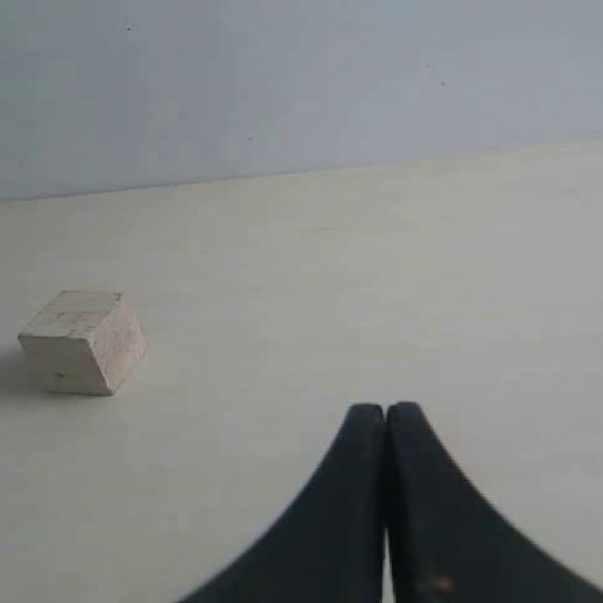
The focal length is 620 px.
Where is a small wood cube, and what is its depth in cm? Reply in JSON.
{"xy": [84, 342], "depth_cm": 38.1}
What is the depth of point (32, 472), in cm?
35.9
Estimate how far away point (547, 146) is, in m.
0.680
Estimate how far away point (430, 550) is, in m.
0.070
